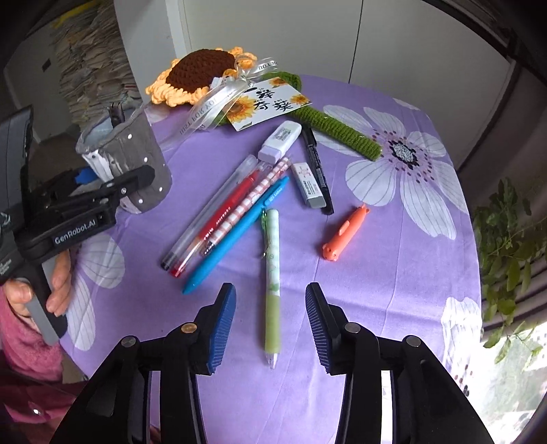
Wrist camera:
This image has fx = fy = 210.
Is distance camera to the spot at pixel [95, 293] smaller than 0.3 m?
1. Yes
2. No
1
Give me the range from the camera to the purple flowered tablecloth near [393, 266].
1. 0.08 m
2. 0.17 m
2
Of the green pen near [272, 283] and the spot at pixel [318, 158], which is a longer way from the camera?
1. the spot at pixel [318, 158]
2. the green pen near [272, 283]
1
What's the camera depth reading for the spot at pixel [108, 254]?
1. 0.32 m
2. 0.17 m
2
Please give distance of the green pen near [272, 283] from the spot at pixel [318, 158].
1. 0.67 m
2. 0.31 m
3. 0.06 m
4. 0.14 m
4
